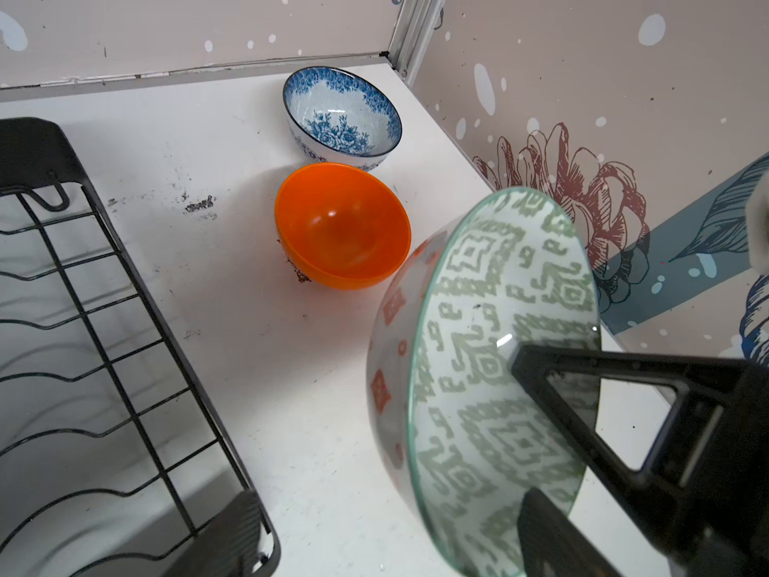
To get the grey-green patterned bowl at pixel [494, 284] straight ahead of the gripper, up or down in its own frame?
up
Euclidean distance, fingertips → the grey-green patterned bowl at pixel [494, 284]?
103 millimeters
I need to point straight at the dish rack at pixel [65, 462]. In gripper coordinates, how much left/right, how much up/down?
187 millimeters to the left, then 81 millimeters down
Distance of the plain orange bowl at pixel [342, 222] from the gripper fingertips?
263 millimeters
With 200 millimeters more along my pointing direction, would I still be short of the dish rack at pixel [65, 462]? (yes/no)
no
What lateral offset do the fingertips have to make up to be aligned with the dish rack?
187 millimeters to the left
